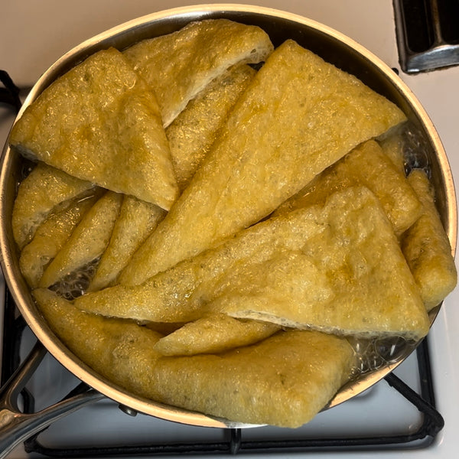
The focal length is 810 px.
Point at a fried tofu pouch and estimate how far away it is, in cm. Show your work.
Pixel: (291, 275)
Opposite edges: (74, 303), (405, 263)
Size in pixels = √((405 − 74)² + (303 − 263)²) = 333 px
Actual size ≈ 18.0 cm
Depth = focal length × actual size ÷ size in pixels = 810 × 18.0 ÷ 333 = 43.8 cm
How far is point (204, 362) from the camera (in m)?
0.424
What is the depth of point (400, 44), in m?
0.574
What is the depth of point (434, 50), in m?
0.564
